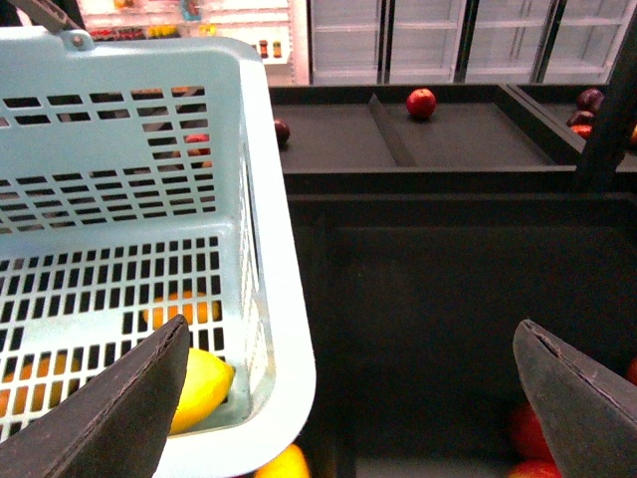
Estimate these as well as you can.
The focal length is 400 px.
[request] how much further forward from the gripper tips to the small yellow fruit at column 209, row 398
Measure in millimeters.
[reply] around 117 millimeters
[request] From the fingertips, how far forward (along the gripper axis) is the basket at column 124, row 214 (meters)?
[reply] around 0.28 meters
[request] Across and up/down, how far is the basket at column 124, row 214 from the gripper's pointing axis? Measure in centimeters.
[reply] left: 20 centimeters, then down: 10 centimeters
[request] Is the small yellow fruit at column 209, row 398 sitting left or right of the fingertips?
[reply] left
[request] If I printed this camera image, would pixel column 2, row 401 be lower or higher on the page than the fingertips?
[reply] lower
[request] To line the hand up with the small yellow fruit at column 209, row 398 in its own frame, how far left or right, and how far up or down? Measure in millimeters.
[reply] left: 88 millimeters, then down: 172 millimeters
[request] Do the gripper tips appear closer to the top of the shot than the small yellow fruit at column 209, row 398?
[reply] yes
